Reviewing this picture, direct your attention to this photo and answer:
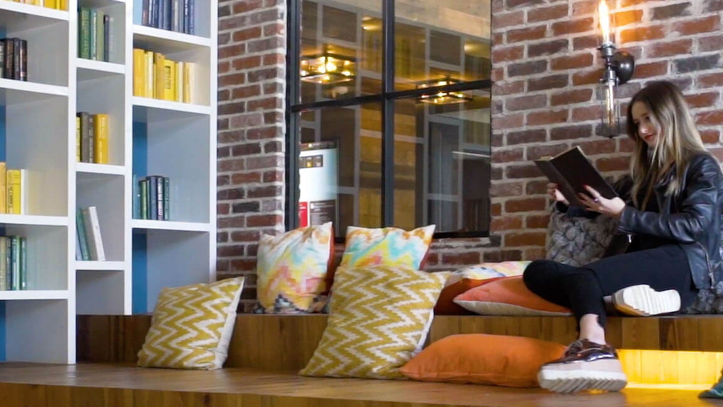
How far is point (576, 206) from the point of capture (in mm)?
4459

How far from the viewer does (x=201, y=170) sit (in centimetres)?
636

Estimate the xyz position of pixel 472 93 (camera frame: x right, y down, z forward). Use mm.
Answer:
(493, -488, 5511)

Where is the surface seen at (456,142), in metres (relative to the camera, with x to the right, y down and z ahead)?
(0.43, -0.28, 5.58)

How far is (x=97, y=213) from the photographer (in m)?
5.95

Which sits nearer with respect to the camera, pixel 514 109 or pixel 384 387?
pixel 384 387

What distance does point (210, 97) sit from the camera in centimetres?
634

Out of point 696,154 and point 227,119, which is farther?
point 227,119

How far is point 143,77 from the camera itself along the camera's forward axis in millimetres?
6063

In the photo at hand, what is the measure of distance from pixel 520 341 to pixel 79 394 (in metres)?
1.51

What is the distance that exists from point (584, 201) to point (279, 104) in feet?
7.48

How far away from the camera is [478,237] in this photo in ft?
17.7

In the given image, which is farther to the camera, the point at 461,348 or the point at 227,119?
the point at 227,119

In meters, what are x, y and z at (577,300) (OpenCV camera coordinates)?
(0.67, 0.30, 3.83)

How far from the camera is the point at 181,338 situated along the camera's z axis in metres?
5.13

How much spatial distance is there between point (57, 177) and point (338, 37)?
4.89 feet

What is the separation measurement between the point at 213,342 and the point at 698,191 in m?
2.09

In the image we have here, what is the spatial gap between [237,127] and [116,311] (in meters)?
1.10

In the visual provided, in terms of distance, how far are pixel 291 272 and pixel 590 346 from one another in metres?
2.09

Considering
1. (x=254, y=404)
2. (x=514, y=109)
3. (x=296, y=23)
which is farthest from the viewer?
(x=296, y=23)

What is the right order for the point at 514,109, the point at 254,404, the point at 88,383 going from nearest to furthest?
the point at 254,404, the point at 88,383, the point at 514,109

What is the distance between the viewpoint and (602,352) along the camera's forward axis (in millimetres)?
3561

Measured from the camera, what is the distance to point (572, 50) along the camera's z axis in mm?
5018
